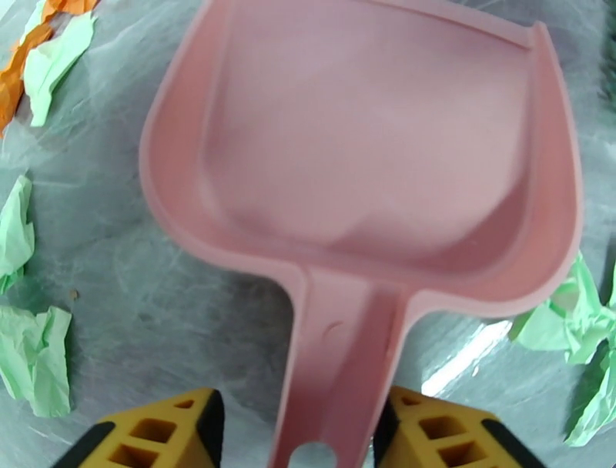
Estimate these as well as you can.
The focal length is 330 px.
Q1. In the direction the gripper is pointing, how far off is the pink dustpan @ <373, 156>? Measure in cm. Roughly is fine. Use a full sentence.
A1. The remaining forward travel before the fingers are even with the pink dustpan @ <373, 156> is 5 centimeters.

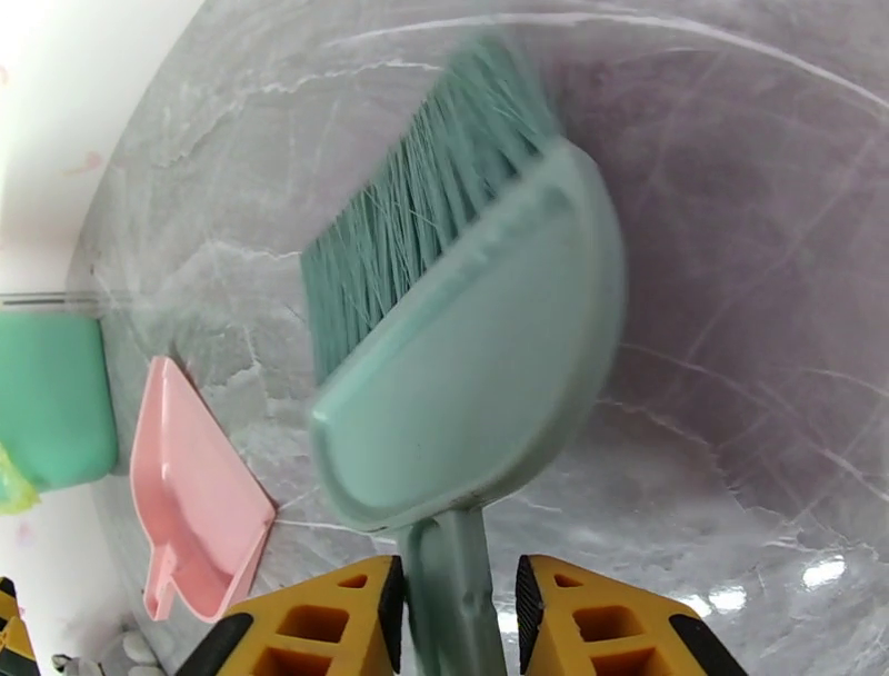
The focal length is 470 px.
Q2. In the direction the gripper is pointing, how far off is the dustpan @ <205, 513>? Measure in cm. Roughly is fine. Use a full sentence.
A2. The remaining forward travel before the fingers are even with the dustpan @ <205, 513> is 12 centimeters.

